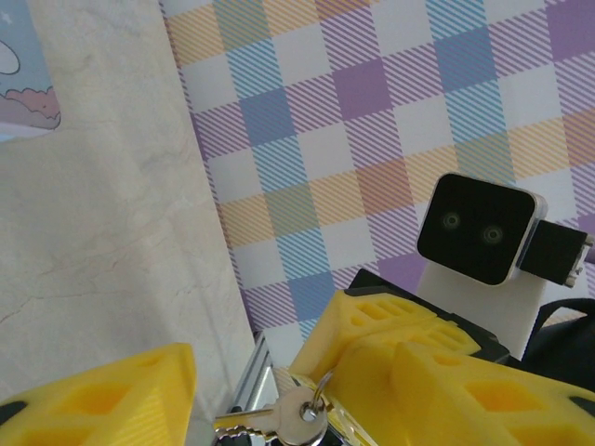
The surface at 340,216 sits 68.4 cm from the camera.
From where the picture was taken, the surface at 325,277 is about 70.6 cm away.
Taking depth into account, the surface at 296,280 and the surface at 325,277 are 5.8 cm apart.
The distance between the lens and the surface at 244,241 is 71.4 cm.
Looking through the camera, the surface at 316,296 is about 71.4 cm away.
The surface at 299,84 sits 65.6 cm from the camera.
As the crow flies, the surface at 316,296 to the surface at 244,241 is 17.9 cm.
